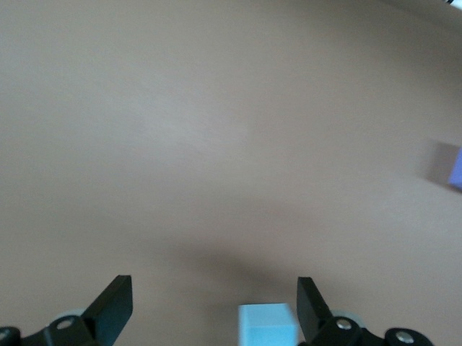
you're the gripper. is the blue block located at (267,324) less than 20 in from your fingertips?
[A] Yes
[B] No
[A]
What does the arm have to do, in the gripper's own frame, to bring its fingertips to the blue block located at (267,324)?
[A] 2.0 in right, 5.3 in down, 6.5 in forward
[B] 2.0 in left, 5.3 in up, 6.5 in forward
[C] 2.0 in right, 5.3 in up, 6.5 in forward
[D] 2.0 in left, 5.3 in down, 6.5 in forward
[A]
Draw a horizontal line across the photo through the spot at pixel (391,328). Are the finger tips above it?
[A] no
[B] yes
[B]
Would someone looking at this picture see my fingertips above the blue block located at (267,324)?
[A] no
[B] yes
[B]
